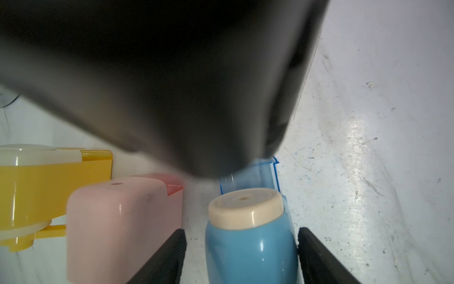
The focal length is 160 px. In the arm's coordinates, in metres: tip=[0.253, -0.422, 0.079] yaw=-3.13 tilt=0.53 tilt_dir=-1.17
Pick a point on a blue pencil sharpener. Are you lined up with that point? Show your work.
Blue pencil sharpener: pixel (250, 246)
Where the gripper would land: (245, 197)
Error right in the image ≈ 0.014 m
Error up in the image ≈ 0.008 m (as if seen from straight overhead; perspective puts the point's pixel below the landing spot)
Image right, in the arm's axes = (cos(yaw), sin(yaw)) = (cos(-3.13), sin(-3.13)) = (-1.000, -0.012)
Image up, in the arm's axes = (-sin(yaw), cos(yaw)) = (0.012, -1.000)
Move = error right × image right + error up × image up = 0.014 × (-1.000, -0.012) + 0.008 × (0.012, -1.000) = (-0.014, -0.008) m
Goal = tip + move = (0.253, -0.422) + (-0.014, -0.008) = (0.239, -0.430) m
Distance to move = √((-0.014)² + (-0.008)²) = 0.016 m
Lined up (within 0.02 m)? 0.016 < 0.02, so yes
